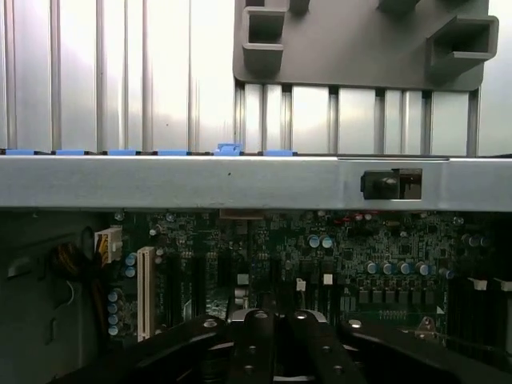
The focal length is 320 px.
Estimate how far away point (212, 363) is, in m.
0.096
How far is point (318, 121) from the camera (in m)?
0.266
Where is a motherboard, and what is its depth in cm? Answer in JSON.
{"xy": [379, 266], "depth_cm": 24.9}
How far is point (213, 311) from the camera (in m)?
0.254
